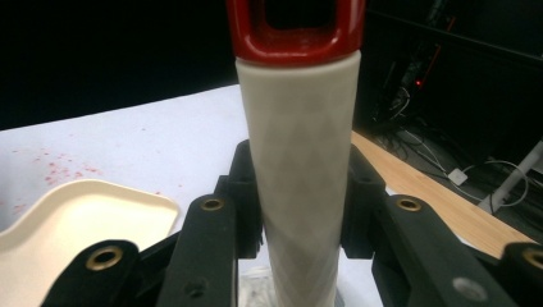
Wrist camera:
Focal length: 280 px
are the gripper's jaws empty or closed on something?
closed on something
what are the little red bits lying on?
the white tabletop
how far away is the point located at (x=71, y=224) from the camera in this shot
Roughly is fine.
Roughly 24 centimetres.
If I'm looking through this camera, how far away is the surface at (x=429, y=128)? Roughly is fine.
Roughly 179 centimetres.
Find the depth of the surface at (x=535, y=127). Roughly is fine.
Roughly 123 centimetres.
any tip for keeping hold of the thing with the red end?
grip it firmly around the white part
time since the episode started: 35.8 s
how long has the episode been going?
it's been going for 35.8 s.
